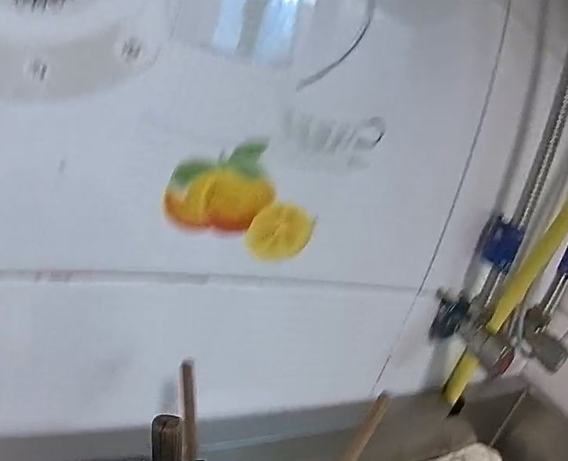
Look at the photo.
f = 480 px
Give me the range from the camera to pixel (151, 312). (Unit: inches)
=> Approx. 10.3in
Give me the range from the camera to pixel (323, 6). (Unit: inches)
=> Approx. 9.7in
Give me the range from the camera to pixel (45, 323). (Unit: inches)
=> Approx. 8.9in
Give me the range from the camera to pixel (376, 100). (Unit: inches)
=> Approx. 11.4in
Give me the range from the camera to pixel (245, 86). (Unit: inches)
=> Approx. 9.5in
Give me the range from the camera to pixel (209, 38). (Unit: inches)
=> Approx. 8.7in
